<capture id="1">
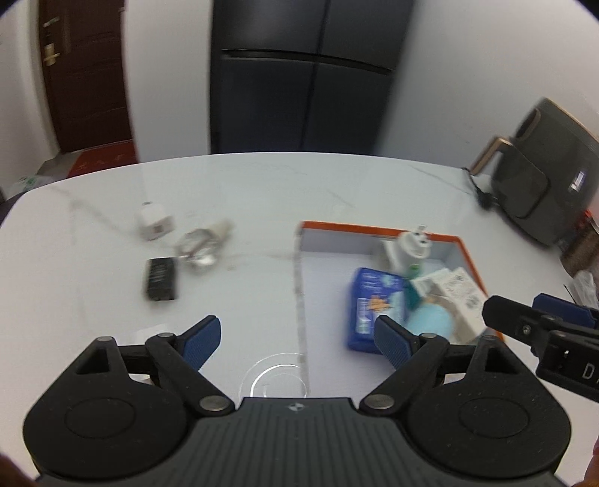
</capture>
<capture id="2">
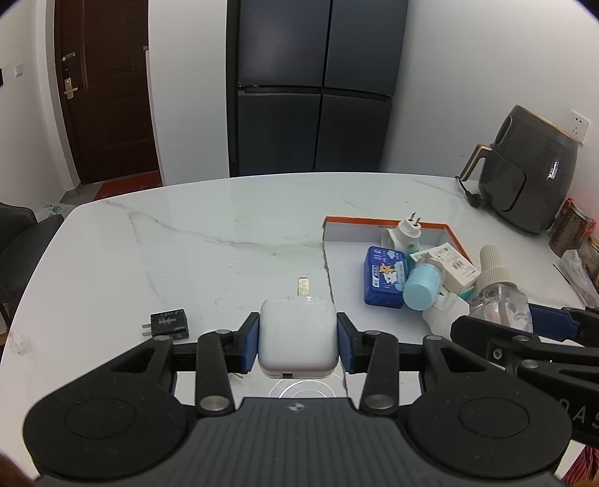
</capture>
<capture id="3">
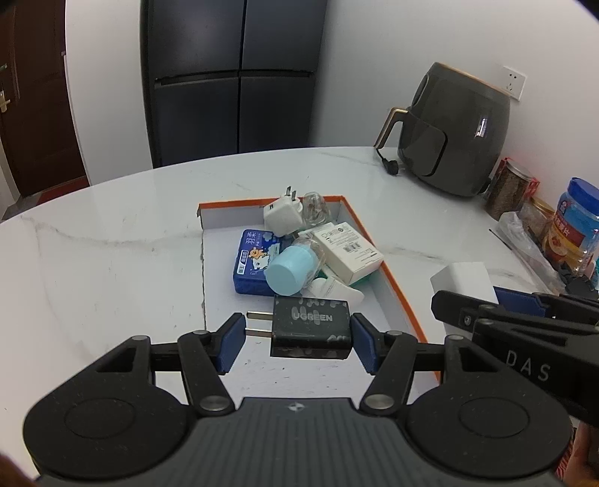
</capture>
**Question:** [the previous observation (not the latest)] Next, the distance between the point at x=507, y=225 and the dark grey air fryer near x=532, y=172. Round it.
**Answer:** around 16 centimetres

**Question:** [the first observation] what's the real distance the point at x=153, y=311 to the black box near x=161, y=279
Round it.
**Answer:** around 4 centimetres

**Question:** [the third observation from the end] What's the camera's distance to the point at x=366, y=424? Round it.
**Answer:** around 5 centimetres

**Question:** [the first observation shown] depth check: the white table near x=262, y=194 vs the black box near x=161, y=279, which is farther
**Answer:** the white table

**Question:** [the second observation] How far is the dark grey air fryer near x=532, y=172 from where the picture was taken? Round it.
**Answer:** around 47 centimetres

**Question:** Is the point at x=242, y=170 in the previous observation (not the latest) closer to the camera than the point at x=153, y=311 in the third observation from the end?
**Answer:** no

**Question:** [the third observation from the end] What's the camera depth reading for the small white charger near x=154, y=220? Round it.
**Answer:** around 32 centimetres

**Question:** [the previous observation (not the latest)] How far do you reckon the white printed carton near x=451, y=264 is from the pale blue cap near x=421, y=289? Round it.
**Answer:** around 9 centimetres

